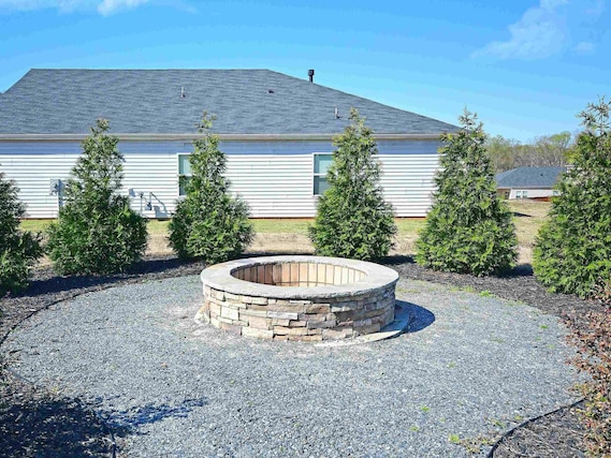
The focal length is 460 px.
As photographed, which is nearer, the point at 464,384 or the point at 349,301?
the point at 464,384

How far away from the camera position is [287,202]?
16977 millimetres

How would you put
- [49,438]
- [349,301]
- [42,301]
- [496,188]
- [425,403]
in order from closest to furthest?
[49,438] < [425,403] < [349,301] < [42,301] < [496,188]

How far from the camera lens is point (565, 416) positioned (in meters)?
3.79

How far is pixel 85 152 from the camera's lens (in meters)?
8.90

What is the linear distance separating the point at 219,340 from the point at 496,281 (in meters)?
5.86

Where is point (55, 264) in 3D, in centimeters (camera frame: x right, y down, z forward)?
(-479, 68, 877)

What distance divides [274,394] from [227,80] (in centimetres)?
1700

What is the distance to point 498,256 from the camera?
29.9ft

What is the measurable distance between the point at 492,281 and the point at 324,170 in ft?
29.4

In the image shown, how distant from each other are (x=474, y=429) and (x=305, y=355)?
1.96m

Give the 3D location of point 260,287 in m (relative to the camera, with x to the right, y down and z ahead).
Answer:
(-0.54, 0.71, 5.54)

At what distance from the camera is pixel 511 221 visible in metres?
9.19

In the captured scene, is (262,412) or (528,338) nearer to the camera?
(262,412)

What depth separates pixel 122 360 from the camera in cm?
482

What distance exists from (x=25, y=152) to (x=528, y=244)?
1653 cm

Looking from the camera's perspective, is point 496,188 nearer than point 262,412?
No

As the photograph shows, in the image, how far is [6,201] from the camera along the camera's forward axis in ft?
24.2

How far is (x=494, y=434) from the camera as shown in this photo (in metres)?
3.51

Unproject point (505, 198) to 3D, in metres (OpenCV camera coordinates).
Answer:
(4.05, -0.61, 9.40)

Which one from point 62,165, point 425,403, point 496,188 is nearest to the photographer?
point 425,403

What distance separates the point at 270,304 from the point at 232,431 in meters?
2.01

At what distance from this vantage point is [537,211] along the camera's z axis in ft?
76.9
